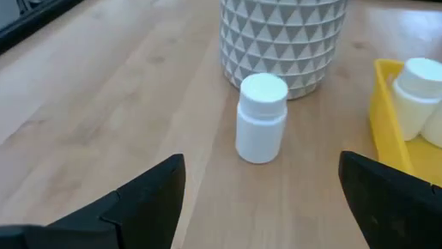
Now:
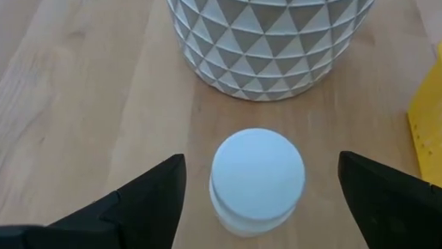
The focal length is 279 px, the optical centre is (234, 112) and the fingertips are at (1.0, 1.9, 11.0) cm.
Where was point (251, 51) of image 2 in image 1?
[265, 55]
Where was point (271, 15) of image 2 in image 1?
[276, 31]
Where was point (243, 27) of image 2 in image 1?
[262, 39]
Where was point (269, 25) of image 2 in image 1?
[275, 37]
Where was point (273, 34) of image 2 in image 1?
[277, 43]
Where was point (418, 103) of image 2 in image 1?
[371, 105]
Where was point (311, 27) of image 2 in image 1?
[297, 39]
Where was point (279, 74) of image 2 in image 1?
[281, 73]
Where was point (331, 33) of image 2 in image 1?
[310, 46]
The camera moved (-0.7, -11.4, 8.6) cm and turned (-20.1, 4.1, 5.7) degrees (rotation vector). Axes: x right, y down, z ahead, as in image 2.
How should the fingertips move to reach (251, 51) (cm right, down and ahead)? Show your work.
In image 1: (265, 55)
Lens distortion: small
With the camera's turn undone = (265, 55) rotated by (20.1, -4.1, -5.7) degrees = (236, -62)
Disparity in y = -62 - 51 = -113 px
Pixels from centre = -62 - 112 = -174 px
Depth = (focal length * move down - pixels from centre * move ahead) / disparity = (279 * (-11.4) - (-174) * 8.6) / (-113) = (-3180.6 - (-1496.4)) / (-113) = -1684.2 / (-113) = 14.9 cm
Right of the camera = (x - centre x) * depth / focal length = (251 - 234) * 14.9 / 279 = 0.9 cm
Down from the camera = (y - centre y) * depth / focal length = (51 - 112) * 14.9 / 279 = -3.3 cm
Offset = (right, down, depth) - fingertips = (0.9, -3.3, 14.9) - (1.0, 1.9, 11.0) = (-0.1, -5.2, 3.9) cm
Between the fingers? no
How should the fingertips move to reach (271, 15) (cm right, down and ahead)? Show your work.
In image 1: (276, 31)
Lens distortion: small
With the camera's turn undone = (276, 31) rotated by (20.1, -4.1, -5.7) degrees = (246, -95)
Disparity in y = -95 - 15 = -110 px
Pixels from centre = -95 - 112 = -207 px
Depth = (focal length * move down - pixels from centre * move ahead) / disparity = (279 * (-11.4) - (-207) * 8.6) / (-110) = (-3180.6 - (-1780.2)) / (-110) = -1400.4 / (-110) = 12.7 cm
Right of the camera = (x - centre x) * depth / focal length = (271 - 234) * 12.7 / 279 = 1.7 cm
Down from the camera = (y - centre y) * depth / focal length = (15 - 112) * 12.7 / 279 = -4.4 cm
Offset = (right, down, depth) - fingertips = (1.7, -4.4, 12.7) - (1.0, 1.9, 11.0) = (0.7, -6.3, 1.7) cm
Between the fingers? no
